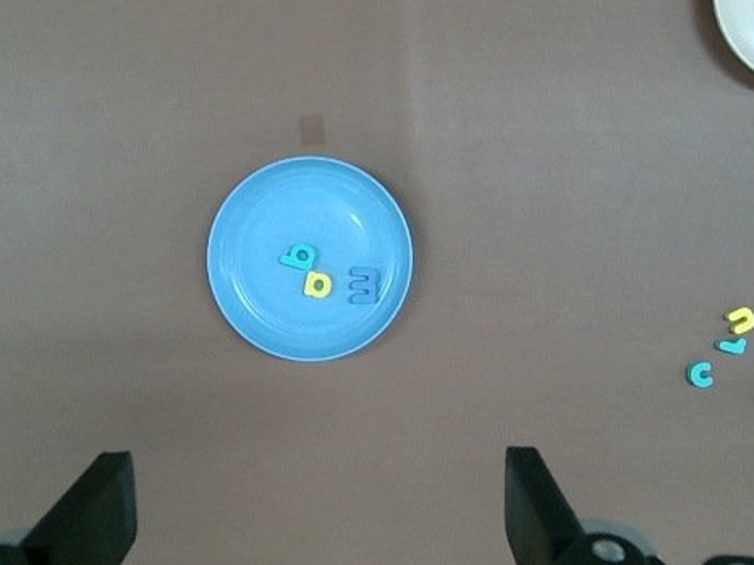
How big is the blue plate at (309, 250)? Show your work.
True span: about 19.8 cm
Edge pixels: (207, 259), (411, 259)
Span in the image = 411 - 207 = 204 px
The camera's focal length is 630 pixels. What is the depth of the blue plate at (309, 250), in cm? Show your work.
Depth = focal length * true span / span in the image = 630 * 19.8 / 204 = 61.1 cm
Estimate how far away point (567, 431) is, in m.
0.635
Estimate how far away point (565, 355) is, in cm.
63.4
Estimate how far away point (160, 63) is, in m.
0.626
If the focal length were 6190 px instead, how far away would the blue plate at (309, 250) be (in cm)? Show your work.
Depth = focal length * true span / span in the image = 6190 * 19.8 / 204 = 600.8 cm
